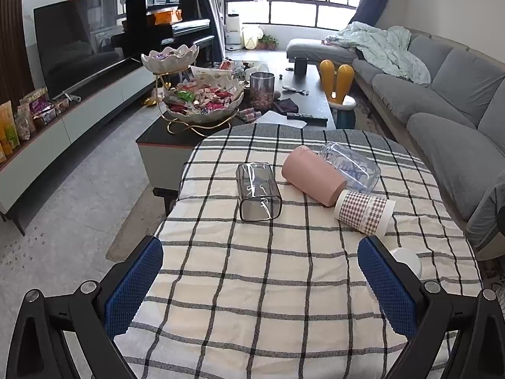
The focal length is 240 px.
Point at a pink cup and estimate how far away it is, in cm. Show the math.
Pixel: (311, 174)
Edge pixels: (287, 157), (339, 194)
Size in pixels = sqrt((339 - 287)^2 + (194 - 157)^2) = 64 px
Physical size: about 11.4 cm
Distance from the camera = focal length * physical size / size in pixels = 240 * 11.4 / 64 = 42.8 cm
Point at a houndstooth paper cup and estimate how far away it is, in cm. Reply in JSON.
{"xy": [368, 214], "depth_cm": 33.4}
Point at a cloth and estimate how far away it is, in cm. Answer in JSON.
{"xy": [261, 314], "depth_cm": 26.4}
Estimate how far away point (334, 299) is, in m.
0.28
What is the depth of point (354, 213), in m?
0.35
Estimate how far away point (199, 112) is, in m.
0.73
